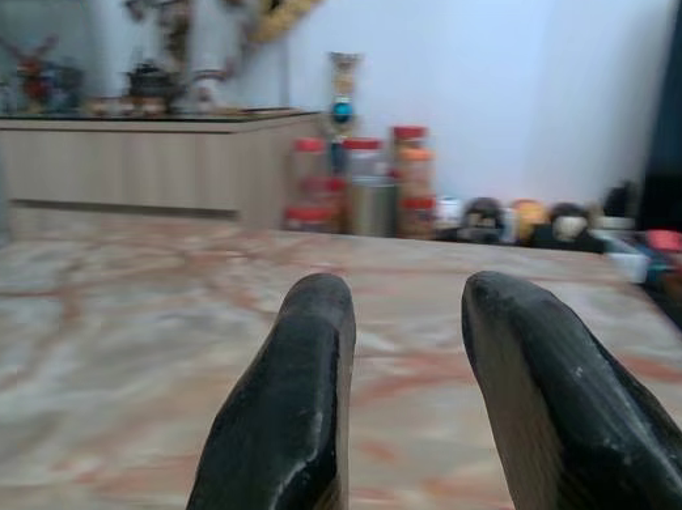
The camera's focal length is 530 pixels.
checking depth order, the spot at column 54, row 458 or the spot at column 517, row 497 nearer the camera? The spot at column 517, row 497
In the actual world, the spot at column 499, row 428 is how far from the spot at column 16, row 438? 368 millimetres
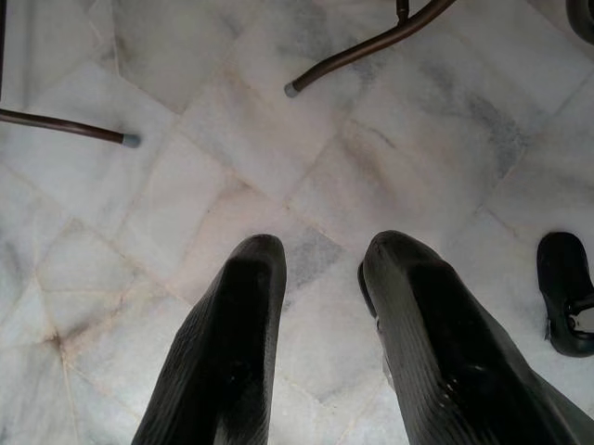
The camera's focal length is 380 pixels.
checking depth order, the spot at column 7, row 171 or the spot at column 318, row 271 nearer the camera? The spot at column 318, row 271
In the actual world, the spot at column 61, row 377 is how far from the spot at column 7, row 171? 460 millimetres
